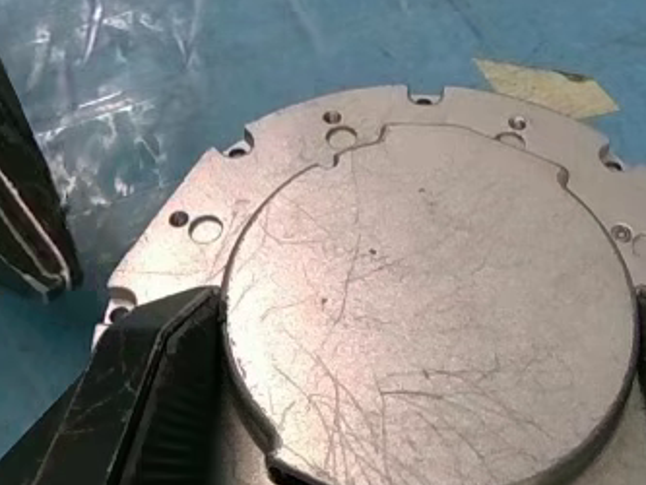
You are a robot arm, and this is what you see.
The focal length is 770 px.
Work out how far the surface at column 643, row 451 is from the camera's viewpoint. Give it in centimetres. About 9.1 centimetres from the camera.
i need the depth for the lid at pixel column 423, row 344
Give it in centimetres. Around 9.3 centimetres.
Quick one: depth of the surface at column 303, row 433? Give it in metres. Approximately 0.087 metres.
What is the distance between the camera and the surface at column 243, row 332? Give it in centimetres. 9.5 centimetres, roughly.
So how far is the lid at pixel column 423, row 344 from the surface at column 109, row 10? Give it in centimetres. Around 15.9 centimetres, point to point.
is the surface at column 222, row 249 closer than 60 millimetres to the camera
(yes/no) No
